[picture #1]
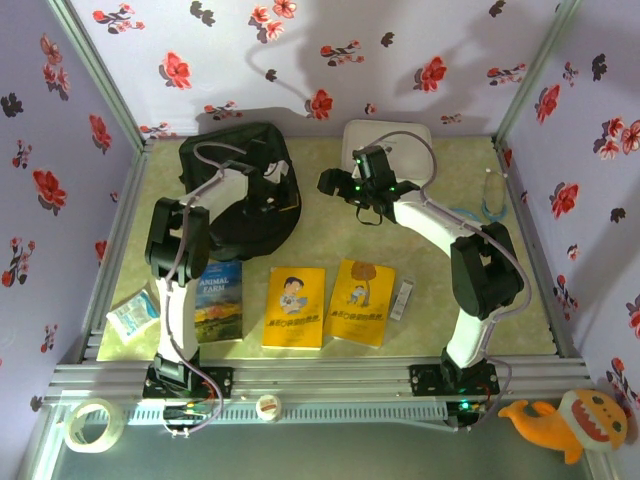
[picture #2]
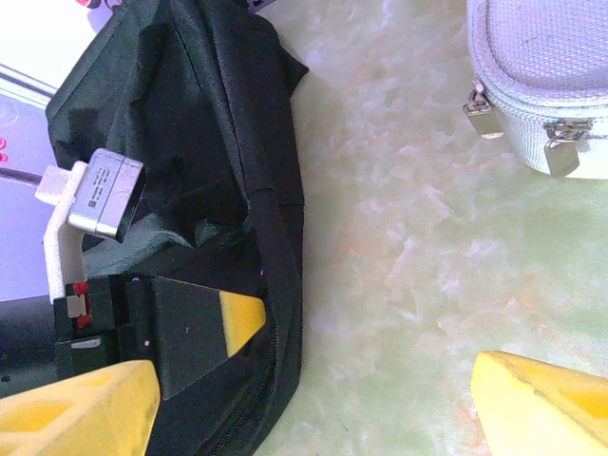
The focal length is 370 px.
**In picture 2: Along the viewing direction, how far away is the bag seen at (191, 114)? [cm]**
28.8 cm

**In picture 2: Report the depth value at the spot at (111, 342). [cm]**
15.8 cm

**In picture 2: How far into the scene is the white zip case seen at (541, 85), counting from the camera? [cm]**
12.0 cm

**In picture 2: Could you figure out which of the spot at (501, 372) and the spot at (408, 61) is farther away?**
the spot at (408, 61)

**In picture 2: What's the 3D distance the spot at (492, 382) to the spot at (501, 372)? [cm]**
0.5 cm

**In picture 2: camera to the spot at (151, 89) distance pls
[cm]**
30.2 cm

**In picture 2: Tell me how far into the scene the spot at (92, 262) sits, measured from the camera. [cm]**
31.2 cm

